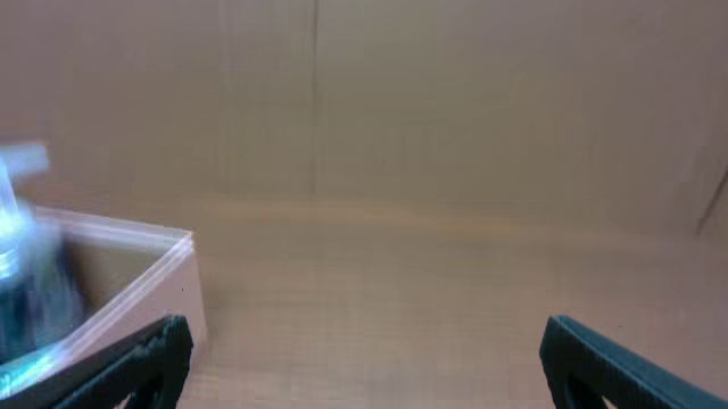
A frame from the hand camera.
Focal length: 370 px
Operator: how far away is the spot at (x=527, y=97) from the pale cardboard wall at (x=456, y=102)
Robot: About 10 centimetres, straight-line.
Operator: I want to know how far the spot at (x=509, y=337) is from the camera.
Robot: Roughly 37 centimetres.
Operator: Camera-to-pale cardboard wall at (x=456, y=102) range?
Robot: Around 56 centimetres.
Operator: Give me the depth of the spot at (x=336, y=72).
Robot: Roughly 55 centimetres.
